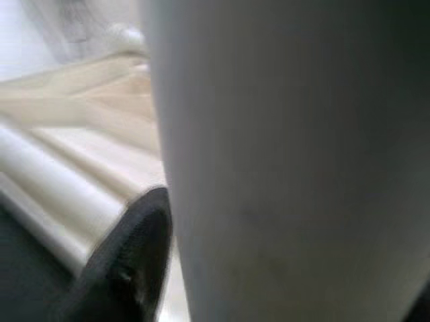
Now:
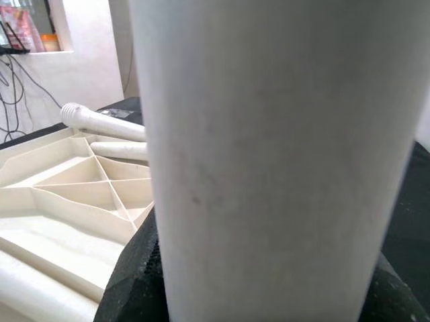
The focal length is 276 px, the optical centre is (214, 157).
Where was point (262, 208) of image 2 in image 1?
out of view
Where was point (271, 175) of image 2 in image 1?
out of view
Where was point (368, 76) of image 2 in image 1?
out of view
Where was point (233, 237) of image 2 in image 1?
out of view
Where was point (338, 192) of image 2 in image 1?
out of view
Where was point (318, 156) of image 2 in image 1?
out of view
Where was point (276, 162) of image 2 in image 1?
out of view
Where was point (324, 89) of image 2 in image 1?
out of view
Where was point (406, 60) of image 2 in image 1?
out of view
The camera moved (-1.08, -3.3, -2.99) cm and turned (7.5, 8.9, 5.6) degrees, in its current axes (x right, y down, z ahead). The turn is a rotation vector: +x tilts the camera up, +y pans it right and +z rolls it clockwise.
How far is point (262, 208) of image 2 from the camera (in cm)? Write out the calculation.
In image 1: out of view, so can't triangulate
Depth: about 4.4 cm
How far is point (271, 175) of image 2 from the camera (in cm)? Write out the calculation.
In image 1: out of view, so can't triangulate
Depth: about 4.2 cm
